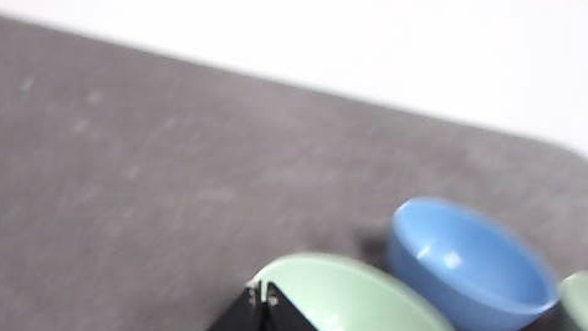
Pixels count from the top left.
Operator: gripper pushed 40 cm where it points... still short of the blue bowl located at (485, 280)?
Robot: nope
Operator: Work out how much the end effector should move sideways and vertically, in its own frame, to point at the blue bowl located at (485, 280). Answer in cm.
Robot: right: 20.2, down: 18.6
